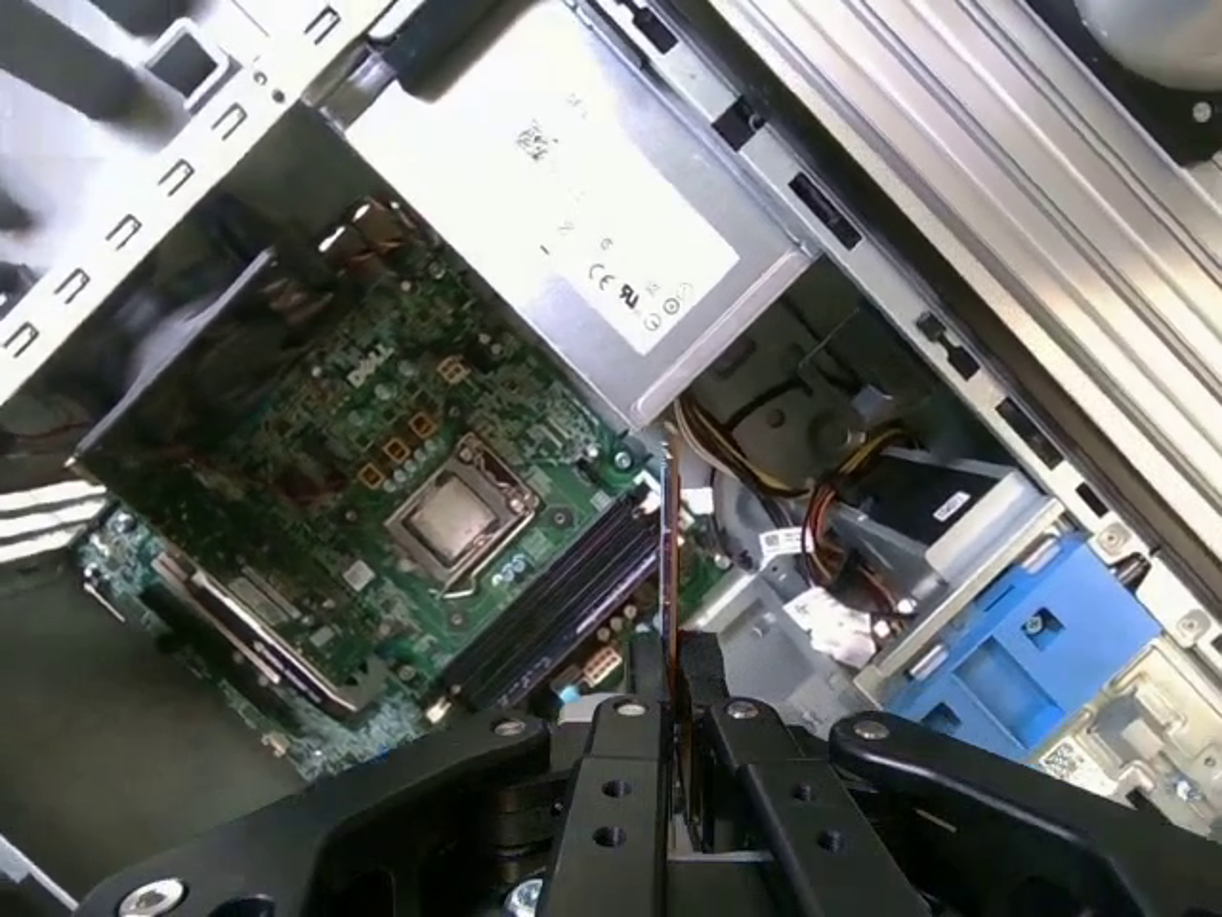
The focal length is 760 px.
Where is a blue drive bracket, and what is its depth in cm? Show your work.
Position in the image: (1054, 631)
Endpoints: (970, 608), (1073, 714)
Size in the image = √((1073 - 970)² + (714 - 608)²) = 148 px
True size ≈ 4.4 cm
Depth = focal length × true size / size in the image = 760 × 4.4 / 148 = 22.6 cm
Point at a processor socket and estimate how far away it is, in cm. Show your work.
Position in the image: (472, 505)
Endpoints: (416, 564), (508, 467)
Size in the image = √((508 - 416)² + (564 - 467)²) = 134 px
True size ≈ 6.8 cm
Depth = focal length × true size / size in the image = 760 × 6.8 / 134 = 38.6 cm
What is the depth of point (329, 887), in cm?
7.9
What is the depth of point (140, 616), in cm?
38.9
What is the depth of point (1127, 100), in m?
0.376
